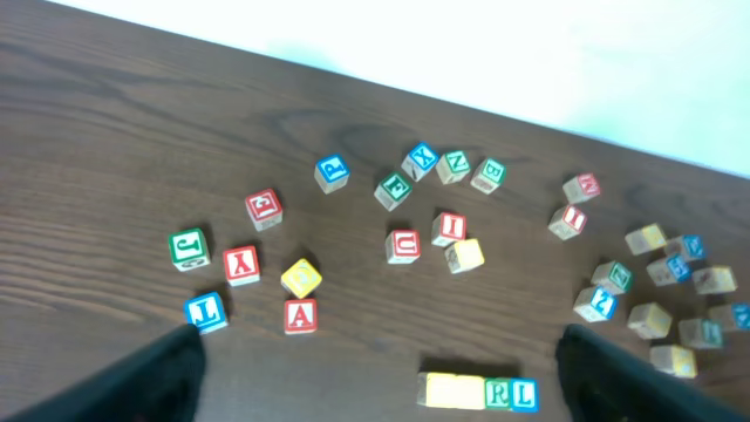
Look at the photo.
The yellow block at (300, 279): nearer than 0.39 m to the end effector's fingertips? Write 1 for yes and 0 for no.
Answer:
1
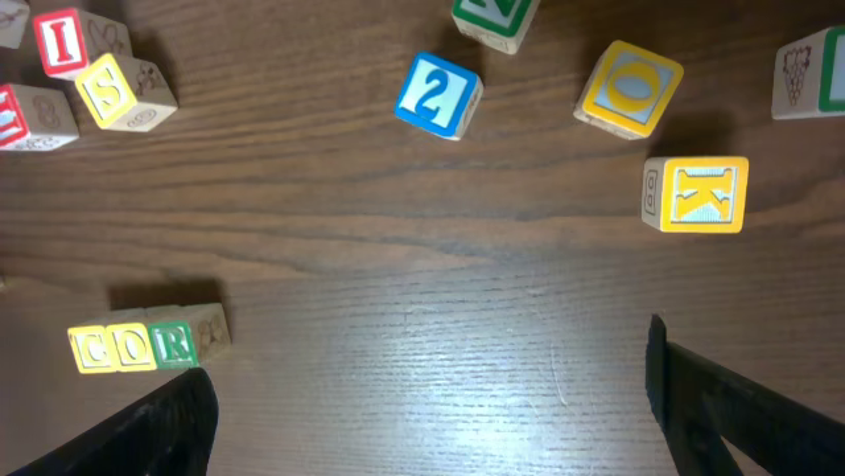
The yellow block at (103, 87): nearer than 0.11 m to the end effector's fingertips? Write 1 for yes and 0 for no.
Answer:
0
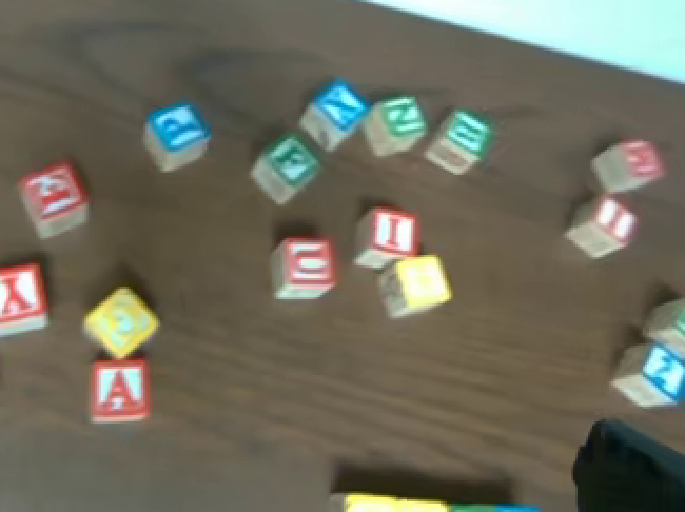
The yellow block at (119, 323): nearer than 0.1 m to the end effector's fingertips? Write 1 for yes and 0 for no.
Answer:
0
